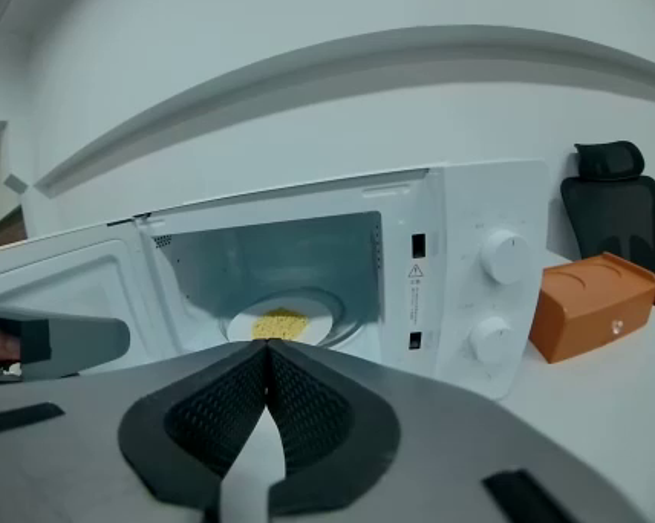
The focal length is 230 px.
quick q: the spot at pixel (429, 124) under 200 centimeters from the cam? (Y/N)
Y.
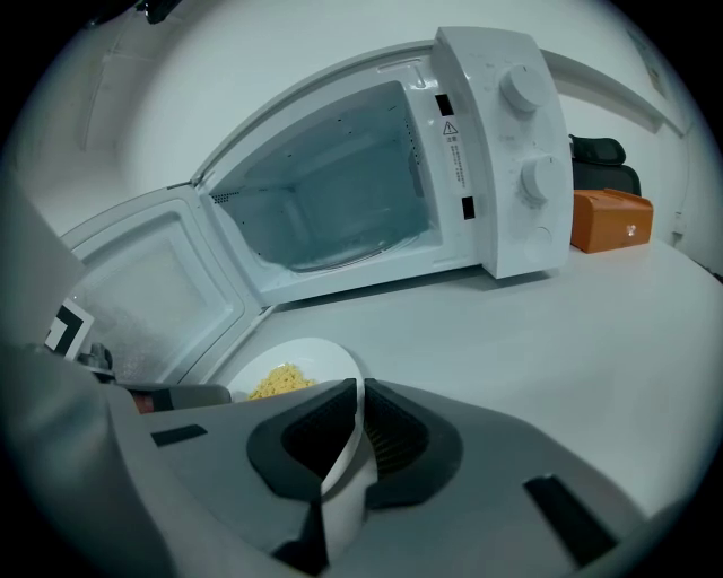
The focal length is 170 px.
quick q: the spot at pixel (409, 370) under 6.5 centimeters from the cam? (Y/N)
N.
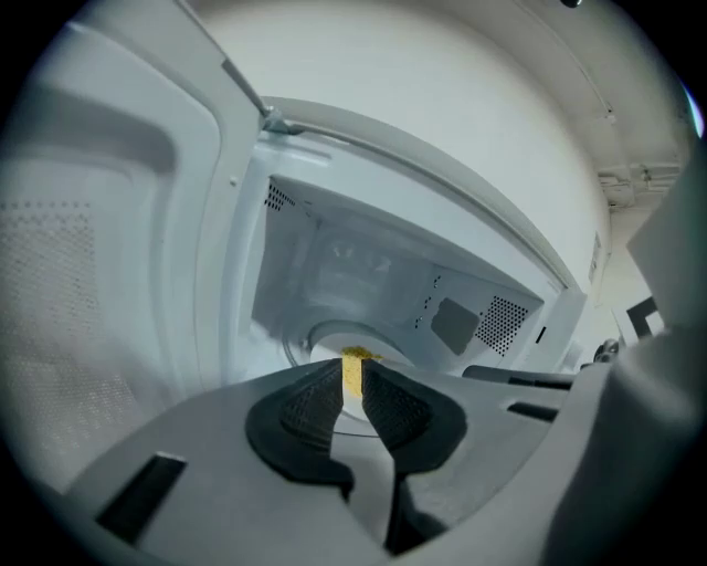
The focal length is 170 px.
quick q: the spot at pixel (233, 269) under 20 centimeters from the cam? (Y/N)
Y.
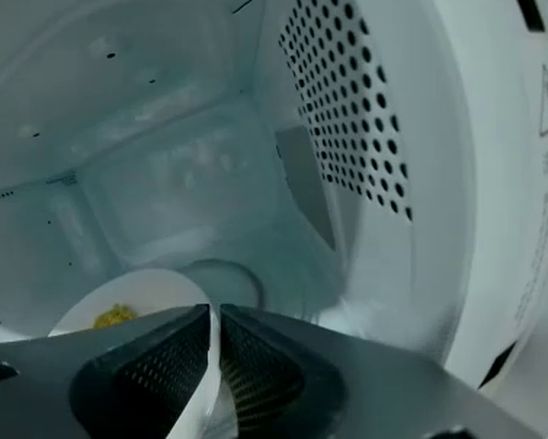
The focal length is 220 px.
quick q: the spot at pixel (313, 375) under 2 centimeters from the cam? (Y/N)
N.
